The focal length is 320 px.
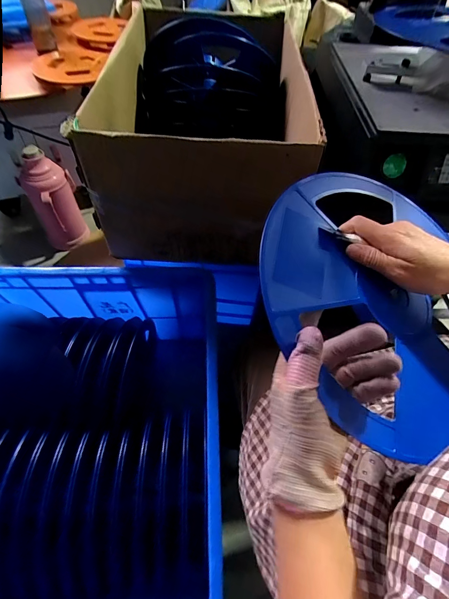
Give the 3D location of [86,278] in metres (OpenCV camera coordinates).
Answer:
(-0.287, -0.043, 0.662)

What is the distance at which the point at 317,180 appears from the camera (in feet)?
1.209

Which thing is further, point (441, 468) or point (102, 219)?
point (102, 219)

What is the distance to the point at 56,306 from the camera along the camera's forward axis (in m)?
0.777

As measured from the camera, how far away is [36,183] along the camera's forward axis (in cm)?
110.8

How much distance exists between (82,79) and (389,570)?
135.9 cm

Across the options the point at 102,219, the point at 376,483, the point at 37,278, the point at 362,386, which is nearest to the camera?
the point at 362,386

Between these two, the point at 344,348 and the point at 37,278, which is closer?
the point at 344,348

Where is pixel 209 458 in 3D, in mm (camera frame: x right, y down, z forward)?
(-23, 252, 507)

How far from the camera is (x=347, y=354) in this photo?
0.908ft

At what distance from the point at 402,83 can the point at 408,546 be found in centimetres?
66.5

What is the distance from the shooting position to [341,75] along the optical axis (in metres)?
0.603

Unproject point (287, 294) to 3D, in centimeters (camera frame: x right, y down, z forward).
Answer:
(5.8, -0.4, 29.4)

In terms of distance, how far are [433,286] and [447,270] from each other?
0.062 feet

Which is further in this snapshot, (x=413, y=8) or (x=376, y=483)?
(x=413, y=8)

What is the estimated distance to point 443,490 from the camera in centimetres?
20.7

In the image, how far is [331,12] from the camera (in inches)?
61.70

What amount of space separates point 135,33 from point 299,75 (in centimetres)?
41.8

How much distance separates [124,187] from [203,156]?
147 millimetres

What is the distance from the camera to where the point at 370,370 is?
0.862 ft

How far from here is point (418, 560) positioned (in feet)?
0.621

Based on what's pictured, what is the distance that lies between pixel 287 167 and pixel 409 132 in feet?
0.574

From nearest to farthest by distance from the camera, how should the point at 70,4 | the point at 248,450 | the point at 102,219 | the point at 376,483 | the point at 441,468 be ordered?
the point at 441,468
the point at 376,483
the point at 248,450
the point at 102,219
the point at 70,4
